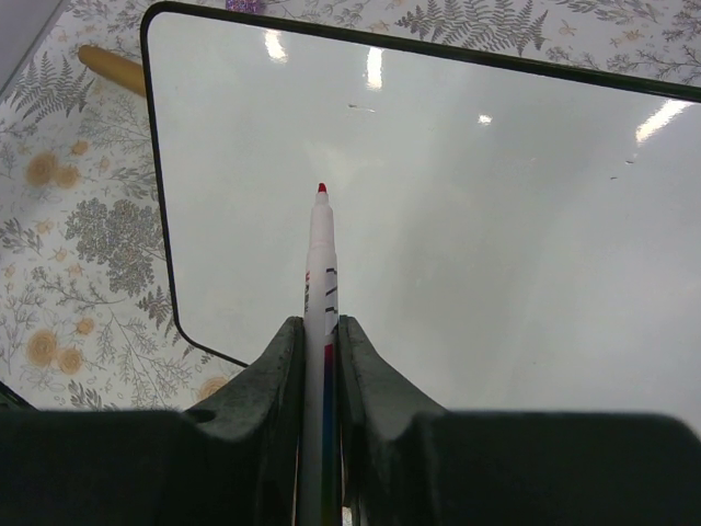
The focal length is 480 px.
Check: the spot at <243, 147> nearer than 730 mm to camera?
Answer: yes
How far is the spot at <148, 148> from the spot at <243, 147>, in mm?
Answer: approximately 279 mm
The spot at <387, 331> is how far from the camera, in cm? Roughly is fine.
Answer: approximately 36 cm
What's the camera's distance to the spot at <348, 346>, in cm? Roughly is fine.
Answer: approximately 11 cm
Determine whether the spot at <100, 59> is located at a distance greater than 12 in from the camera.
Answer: yes
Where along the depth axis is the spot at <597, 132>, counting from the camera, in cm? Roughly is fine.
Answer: approximately 24 cm
